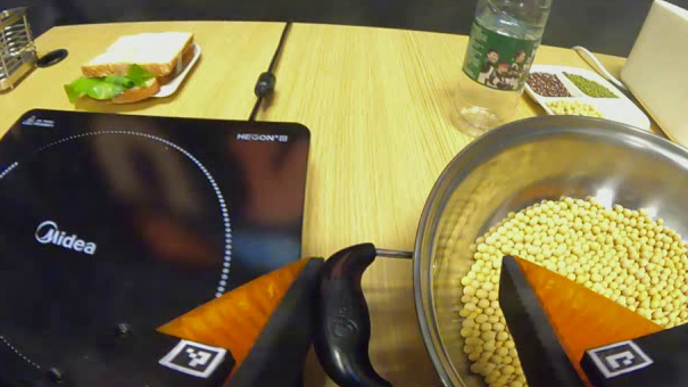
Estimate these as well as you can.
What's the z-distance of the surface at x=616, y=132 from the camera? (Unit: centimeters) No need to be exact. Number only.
20

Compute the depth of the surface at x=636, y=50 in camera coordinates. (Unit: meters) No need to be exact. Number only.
0.32

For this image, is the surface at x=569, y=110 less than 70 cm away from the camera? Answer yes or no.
Yes

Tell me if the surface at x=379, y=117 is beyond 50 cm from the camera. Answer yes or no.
No

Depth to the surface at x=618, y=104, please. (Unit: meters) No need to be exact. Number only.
0.31

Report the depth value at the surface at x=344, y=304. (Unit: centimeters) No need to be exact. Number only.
13

